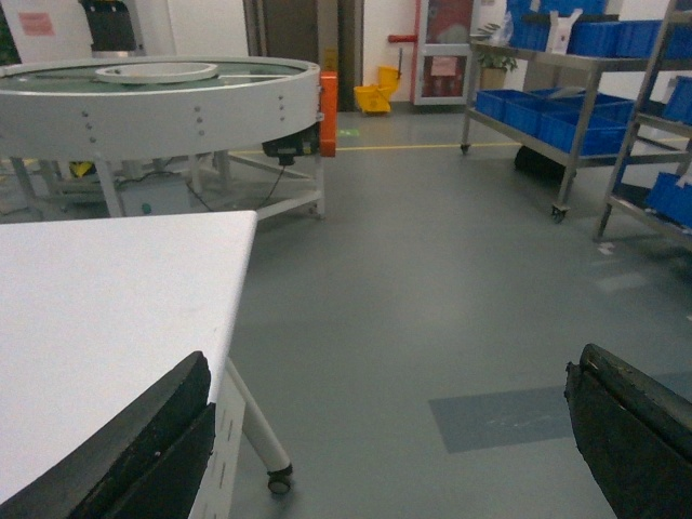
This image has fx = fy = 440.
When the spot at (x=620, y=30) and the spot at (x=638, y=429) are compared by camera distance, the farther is the spot at (x=620, y=30).
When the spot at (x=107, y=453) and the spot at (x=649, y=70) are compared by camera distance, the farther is the spot at (x=649, y=70).
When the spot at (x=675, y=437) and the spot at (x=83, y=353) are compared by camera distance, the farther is the spot at (x=83, y=353).
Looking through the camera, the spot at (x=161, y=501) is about 0.082 m away.
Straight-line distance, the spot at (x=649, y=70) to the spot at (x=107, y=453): 2.574 m.
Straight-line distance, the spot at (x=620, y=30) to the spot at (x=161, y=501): 3.163 m.
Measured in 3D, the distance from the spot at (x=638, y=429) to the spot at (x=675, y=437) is 0.005 m.
